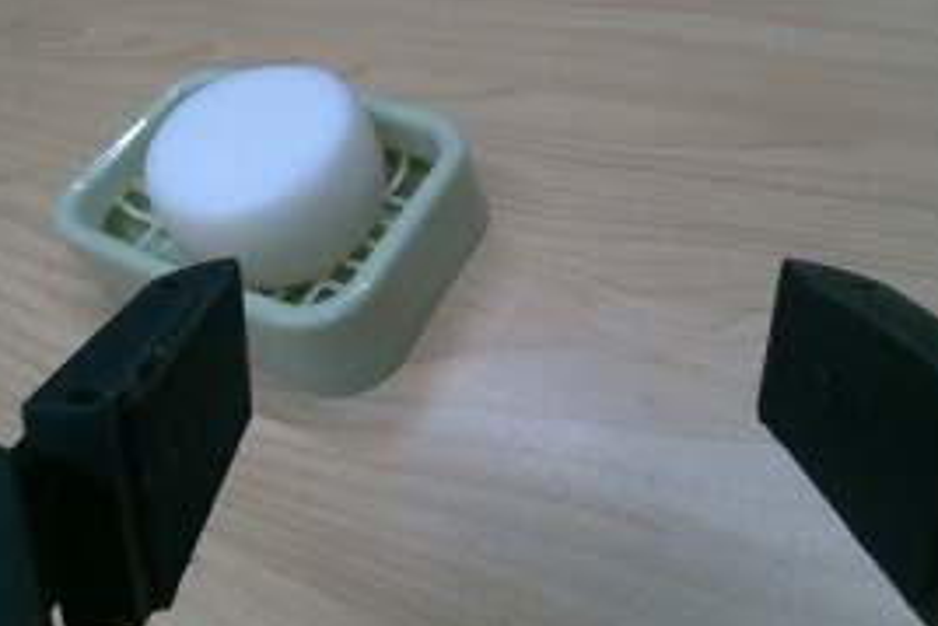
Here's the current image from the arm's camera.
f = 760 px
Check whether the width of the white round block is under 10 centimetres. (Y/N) Y.
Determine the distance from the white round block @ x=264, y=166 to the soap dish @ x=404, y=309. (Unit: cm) 5.4 centimetres.
